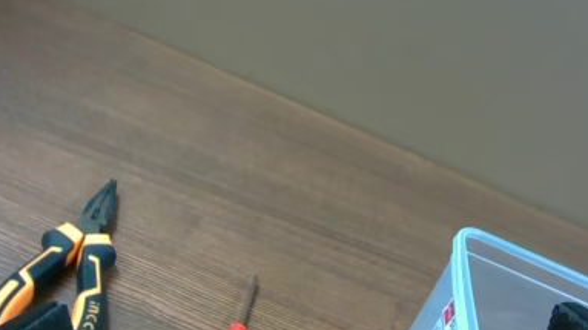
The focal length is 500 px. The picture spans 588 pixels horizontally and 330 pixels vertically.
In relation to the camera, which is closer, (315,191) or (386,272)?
(386,272)

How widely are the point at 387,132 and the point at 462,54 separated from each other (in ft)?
0.437

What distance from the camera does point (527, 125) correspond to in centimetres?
59.4

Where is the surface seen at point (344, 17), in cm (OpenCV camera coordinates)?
(6.0, -17.3, 57.9)

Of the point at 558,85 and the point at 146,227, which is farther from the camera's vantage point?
the point at 558,85

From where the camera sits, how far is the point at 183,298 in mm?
315

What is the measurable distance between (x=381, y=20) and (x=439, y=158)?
0.193 m

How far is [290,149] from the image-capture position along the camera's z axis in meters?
0.526

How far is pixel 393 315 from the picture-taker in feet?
1.210

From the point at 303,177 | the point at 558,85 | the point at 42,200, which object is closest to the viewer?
the point at 42,200

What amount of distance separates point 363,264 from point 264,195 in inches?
4.06

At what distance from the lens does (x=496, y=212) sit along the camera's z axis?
57.7 centimetres

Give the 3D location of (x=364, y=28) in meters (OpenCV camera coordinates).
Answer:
(0.084, -0.161, 0.580)

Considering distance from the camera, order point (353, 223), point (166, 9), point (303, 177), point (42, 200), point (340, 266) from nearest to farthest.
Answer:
point (42, 200) → point (340, 266) → point (353, 223) → point (303, 177) → point (166, 9)

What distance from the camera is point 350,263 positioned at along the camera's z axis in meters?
0.403

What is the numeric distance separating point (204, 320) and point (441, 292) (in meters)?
0.142

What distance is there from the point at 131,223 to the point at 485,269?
0.239 metres

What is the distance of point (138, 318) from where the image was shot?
0.291 metres

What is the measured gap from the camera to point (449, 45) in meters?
0.570

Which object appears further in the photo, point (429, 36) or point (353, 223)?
point (429, 36)

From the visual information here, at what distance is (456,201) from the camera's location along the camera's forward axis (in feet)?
1.848

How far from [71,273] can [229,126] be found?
0.254 m

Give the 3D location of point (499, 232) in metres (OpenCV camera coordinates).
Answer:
(0.227, 0.074, 0.540)
